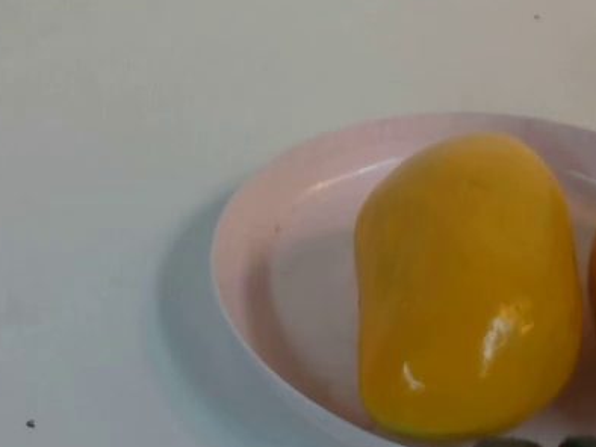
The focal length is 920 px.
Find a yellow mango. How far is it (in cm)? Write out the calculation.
Location: (462, 239)
Endpoints: (359, 289), (578, 282)
Size in the image = √((578 - 359)² + (289 - 282)²) = 219 px
Real size ≈ 6.1 cm
Distance from the camera = focal length × real size / size in the image = 920 × 6.1 / 219 = 25.6 cm
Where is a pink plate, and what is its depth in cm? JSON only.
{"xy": [283, 278], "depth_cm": 33.3}
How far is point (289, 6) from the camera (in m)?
0.512
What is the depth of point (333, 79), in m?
0.447
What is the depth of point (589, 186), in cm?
36.0
